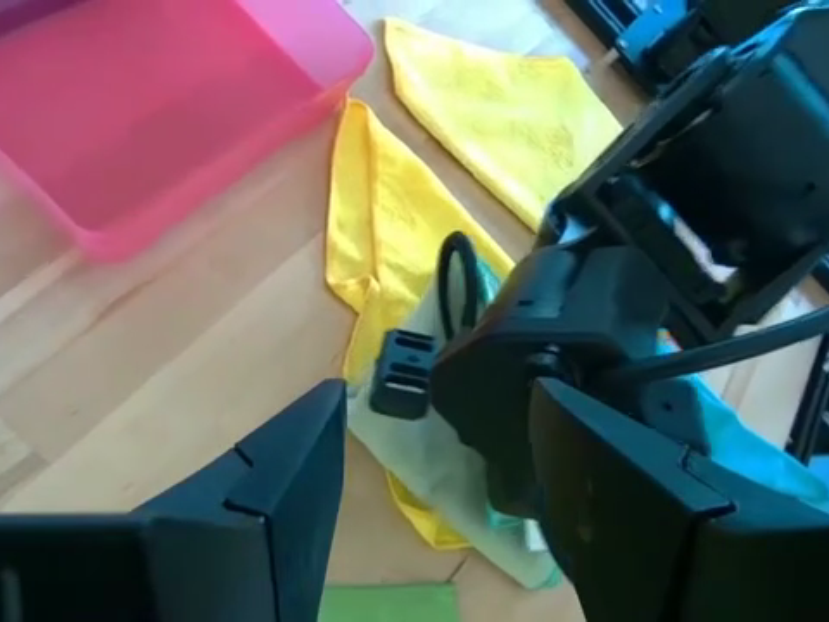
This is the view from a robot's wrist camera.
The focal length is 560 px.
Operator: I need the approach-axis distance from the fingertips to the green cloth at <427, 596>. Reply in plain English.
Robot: Ignoring sideways offset, the green cloth at <427, 596> is ahead of the fingertips along the gripper's axis by 19.0 centimetres.
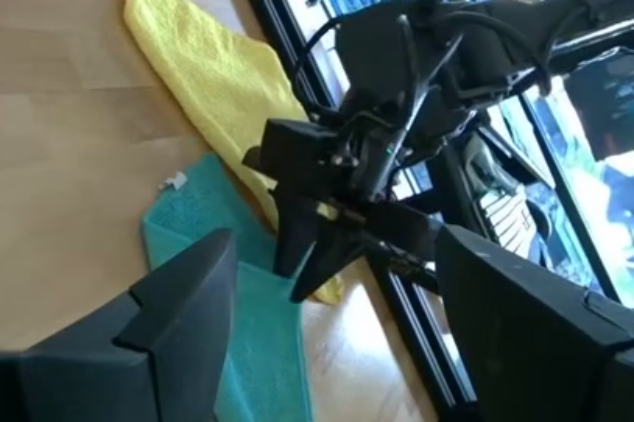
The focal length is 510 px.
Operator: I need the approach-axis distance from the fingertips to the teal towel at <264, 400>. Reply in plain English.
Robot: Ignoring sideways offset, the teal towel at <264, 400> is ahead of the fingertips along the gripper's axis by 20.4 centimetres.
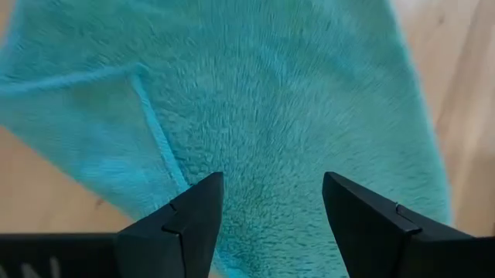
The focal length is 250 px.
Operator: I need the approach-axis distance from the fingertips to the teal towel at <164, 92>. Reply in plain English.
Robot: Ignoring sideways offset, the teal towel at <164, 92> is ahead of the fingertips along the gripper's axis by 4.4 centimetres.
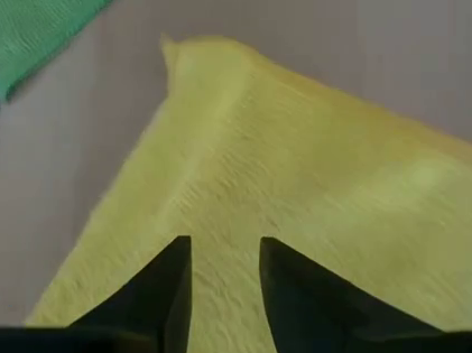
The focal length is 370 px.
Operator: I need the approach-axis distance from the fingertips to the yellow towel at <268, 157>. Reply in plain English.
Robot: Ignoring sideways offset, the yellow towel at <268, 157> is ahead of the fingertips along the gripper's axis by 3.7 centimetres.
